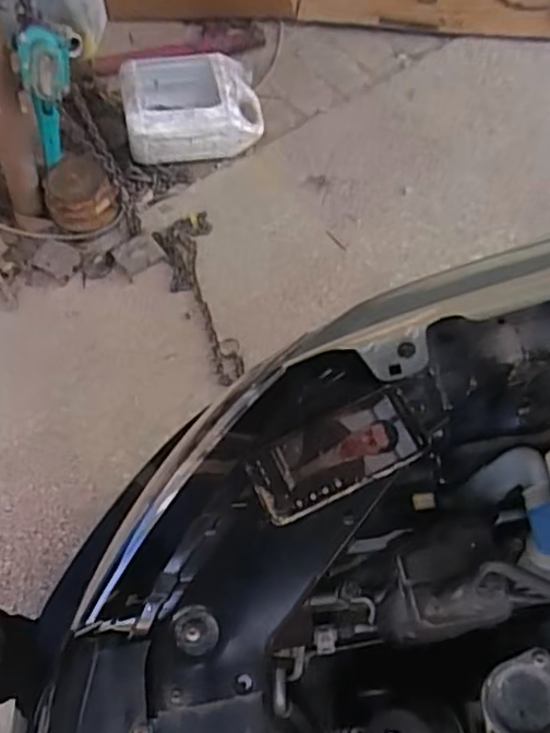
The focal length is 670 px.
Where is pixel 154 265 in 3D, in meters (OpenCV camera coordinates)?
(-0.288, -0.223, 1.660)

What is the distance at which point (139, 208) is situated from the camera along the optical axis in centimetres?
176.6

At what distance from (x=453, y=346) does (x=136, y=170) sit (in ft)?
4.390

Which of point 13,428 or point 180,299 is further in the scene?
point 180,299

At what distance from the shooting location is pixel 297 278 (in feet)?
5.414

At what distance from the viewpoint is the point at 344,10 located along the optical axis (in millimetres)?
2132

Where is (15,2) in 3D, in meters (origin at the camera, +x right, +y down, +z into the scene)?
(-0.493, -0.667, 1.414)

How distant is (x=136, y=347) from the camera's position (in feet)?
5.129

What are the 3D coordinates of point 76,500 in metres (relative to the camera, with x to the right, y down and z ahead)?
(-0.416, 0.286, 1.367)

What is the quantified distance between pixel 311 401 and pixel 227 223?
1.161m

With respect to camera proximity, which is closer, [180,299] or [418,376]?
[418,376]

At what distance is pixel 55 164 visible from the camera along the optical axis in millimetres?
1693

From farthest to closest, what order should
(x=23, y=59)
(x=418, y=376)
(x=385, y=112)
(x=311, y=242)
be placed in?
(x=385, y=112) → (x=311, y=242) → (x=23, y=59) → (x=418, y=376)

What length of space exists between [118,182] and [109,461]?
0.707 metres

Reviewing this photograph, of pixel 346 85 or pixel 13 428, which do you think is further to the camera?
pixel 346 85

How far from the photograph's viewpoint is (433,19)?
2.095 m

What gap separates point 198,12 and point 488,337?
72.22 inches

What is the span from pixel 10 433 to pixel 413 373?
42.52 inches

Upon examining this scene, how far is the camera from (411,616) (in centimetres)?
57.4

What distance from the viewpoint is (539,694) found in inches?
21.20

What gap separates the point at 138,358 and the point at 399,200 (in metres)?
0.766

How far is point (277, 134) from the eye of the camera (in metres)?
1.870

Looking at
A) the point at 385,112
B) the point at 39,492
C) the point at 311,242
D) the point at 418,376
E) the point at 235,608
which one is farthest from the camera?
the point at 385,112
